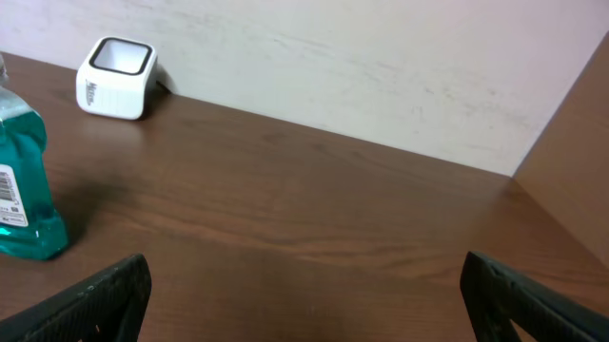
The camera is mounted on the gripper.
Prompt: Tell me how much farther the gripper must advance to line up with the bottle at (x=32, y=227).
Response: roughly 11 cm

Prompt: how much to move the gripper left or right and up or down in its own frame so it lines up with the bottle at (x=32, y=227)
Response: left: 20 cm; down: 6 cm

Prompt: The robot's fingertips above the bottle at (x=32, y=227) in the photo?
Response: no

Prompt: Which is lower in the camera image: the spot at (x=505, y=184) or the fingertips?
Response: the fingertips

